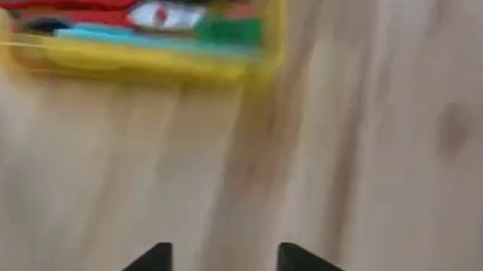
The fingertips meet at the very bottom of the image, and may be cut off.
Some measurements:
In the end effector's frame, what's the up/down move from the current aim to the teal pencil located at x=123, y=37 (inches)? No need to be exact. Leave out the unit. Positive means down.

-2

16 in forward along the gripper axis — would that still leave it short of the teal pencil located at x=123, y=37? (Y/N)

N

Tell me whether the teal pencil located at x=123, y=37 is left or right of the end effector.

left

